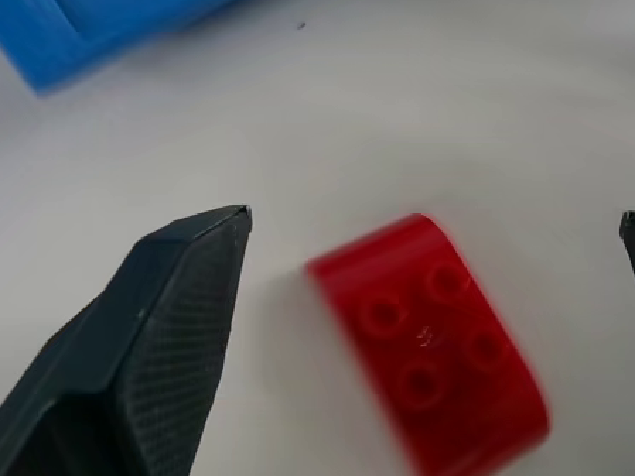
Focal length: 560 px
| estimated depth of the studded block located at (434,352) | 0.112 metres. |
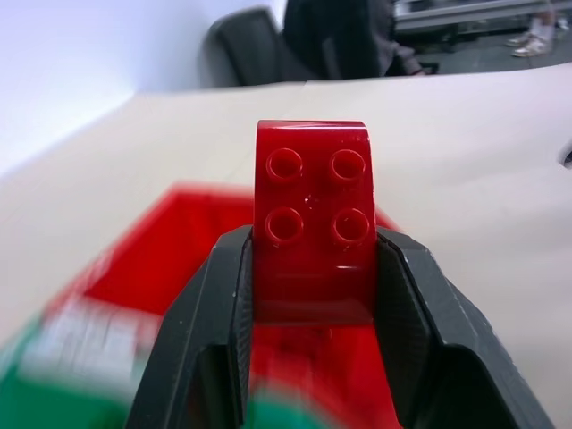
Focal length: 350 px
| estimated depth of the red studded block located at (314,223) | 0.088 metres. |
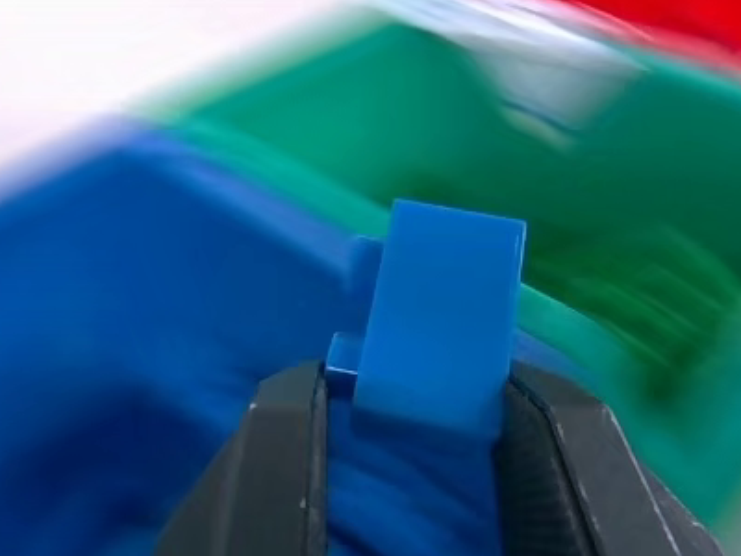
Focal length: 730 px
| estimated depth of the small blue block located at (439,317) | 0.090 metres. |
